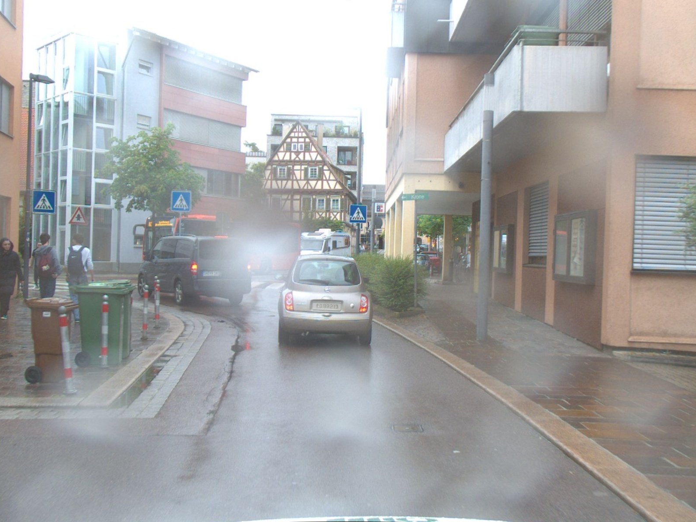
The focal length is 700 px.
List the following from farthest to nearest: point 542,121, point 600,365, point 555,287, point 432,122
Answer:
point 432,122
point 555,287
point 542,121
point 600,365

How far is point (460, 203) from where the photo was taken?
1008 inches

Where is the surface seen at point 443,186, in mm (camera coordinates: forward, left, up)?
(20260, -2748, 2045)

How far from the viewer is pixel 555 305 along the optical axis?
46.7ft

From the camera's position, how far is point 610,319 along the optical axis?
1129 cm

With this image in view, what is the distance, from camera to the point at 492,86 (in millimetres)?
12423

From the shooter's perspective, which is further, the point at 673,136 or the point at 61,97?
the point at 61,97

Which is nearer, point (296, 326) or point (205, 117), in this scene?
point (296, 326)

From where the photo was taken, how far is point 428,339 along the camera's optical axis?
12826 millimetres

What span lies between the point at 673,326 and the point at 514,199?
7.62 metres

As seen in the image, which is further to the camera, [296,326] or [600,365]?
[296,326]

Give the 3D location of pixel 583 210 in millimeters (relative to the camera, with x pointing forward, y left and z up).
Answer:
(12088, -4042, 821)

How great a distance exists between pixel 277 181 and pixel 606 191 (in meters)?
60.7

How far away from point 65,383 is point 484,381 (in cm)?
488

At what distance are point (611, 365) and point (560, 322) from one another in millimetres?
4141

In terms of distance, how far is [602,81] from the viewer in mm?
11348

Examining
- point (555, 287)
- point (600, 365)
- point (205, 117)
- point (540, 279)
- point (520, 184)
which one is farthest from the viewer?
point (205, 117)

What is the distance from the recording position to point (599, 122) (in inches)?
461

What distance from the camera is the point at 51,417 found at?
721cm

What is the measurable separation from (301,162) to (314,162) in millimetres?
1366

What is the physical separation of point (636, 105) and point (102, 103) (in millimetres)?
36666

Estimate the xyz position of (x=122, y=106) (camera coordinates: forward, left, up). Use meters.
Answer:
(39.80, 12.83, 8.34)

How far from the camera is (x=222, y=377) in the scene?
29.2 ft
